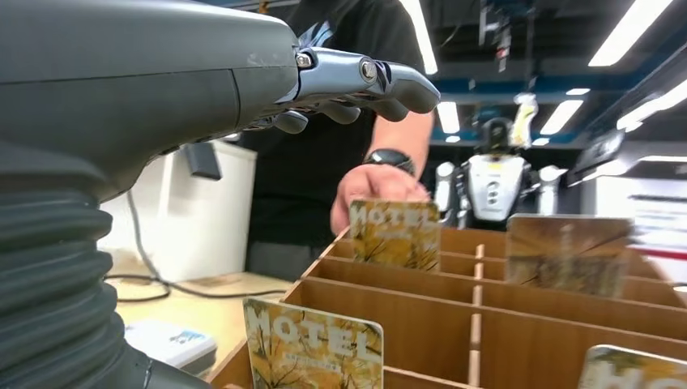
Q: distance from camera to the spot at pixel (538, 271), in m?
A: 0.167
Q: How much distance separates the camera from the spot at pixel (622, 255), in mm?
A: 155
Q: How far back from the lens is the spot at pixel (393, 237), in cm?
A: 19.5
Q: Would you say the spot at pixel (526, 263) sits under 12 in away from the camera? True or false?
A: True
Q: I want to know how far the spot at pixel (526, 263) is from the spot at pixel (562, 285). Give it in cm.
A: 1.9
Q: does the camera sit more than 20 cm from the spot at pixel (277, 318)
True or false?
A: False
